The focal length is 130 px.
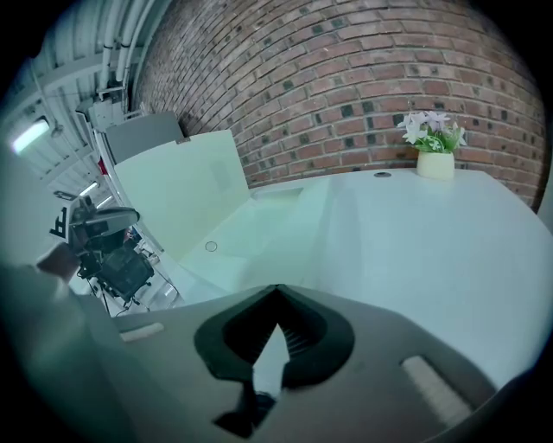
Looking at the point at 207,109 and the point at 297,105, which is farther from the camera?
the point at 207,109

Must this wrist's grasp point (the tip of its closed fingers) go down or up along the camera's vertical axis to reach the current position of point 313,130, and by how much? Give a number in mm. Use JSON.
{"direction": "up", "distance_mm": 422}

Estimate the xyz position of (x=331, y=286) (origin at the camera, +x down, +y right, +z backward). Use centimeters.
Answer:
(8.8, 7.6, -15.7)

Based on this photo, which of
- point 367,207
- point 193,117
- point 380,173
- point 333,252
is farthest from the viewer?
point 193,117

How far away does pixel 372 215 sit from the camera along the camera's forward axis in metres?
0.232

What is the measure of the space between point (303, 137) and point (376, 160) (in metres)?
0.309

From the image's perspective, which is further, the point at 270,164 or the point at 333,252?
the point at 270,164

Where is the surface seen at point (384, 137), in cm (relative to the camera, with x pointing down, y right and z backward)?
(-30.4, 39.5, -34.0)

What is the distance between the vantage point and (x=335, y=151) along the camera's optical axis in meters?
0.466

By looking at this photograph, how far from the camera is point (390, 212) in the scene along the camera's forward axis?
216 mm

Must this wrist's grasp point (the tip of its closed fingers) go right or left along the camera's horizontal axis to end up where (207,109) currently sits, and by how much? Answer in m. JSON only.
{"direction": "left", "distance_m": 0.397}

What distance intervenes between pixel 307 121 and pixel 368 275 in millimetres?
561

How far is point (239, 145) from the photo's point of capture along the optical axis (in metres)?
0.662

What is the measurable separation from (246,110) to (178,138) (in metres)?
0.575

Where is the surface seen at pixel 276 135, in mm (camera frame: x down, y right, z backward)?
(-395, 10, -538)

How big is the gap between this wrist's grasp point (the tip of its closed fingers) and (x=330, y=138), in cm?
55.8

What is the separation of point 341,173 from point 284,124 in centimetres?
32.4

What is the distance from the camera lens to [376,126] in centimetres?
33.4

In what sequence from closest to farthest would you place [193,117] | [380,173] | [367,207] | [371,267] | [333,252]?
[371,267] → [333,252] → [367,207] → [380,173] → [193,117]

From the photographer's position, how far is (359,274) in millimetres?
153

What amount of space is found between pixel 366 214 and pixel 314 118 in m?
0.430

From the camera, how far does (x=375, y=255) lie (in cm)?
16.4

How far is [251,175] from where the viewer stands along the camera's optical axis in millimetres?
752

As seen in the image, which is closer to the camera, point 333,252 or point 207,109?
point 333,252

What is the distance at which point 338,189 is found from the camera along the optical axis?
0.380m

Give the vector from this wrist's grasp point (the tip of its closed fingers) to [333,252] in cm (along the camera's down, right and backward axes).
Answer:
(-0.2, 10.5, -9.5)

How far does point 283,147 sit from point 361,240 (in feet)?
1.747
